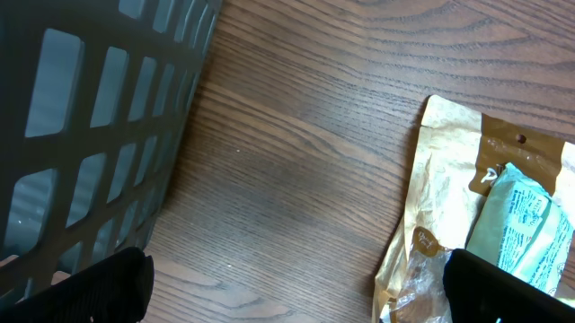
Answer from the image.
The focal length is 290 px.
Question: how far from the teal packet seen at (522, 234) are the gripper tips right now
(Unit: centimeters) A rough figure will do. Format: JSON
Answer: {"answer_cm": 18}

